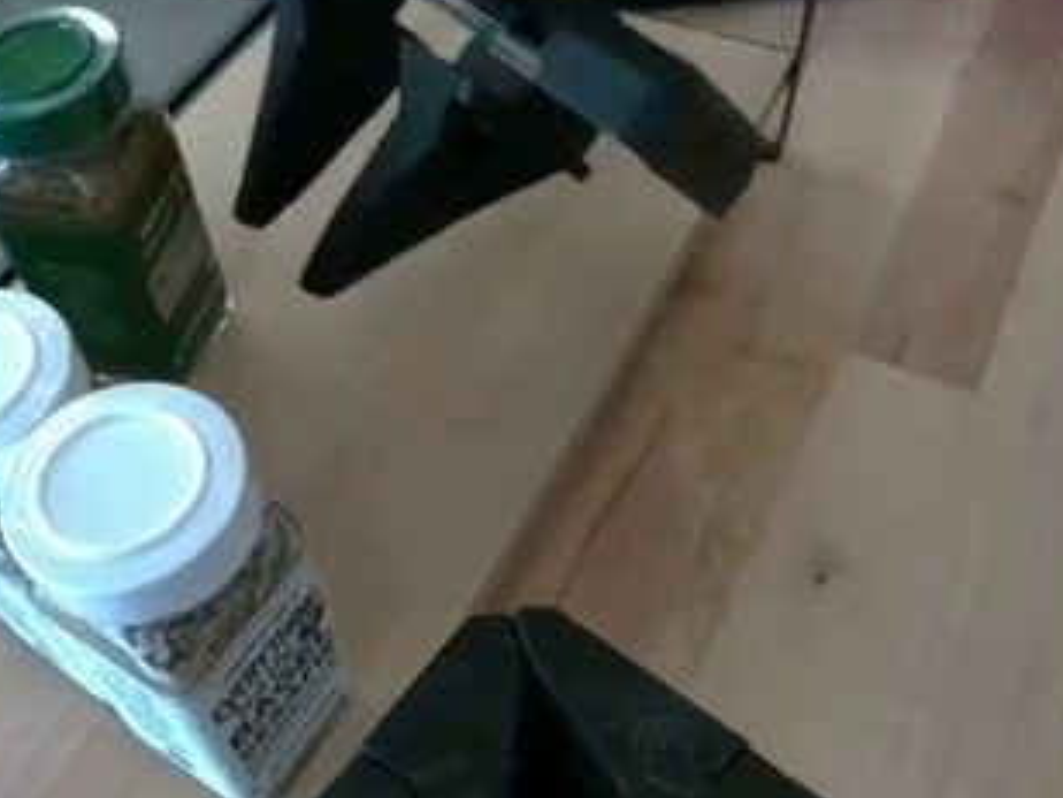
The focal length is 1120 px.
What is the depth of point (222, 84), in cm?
43.3
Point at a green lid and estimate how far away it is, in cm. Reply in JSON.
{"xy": [39, 77], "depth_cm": 27.1}
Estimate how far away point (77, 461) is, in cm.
19.9
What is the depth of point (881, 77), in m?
0.460
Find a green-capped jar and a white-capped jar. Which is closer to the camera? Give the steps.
Green-capped jar: at (88, 195), depth ≈ 28.2 cm
White-capped jar: at (157, 547), depth ≈ 18.8 cm
Comparison: 18.8 < 28.2
Answer: white-capped jar
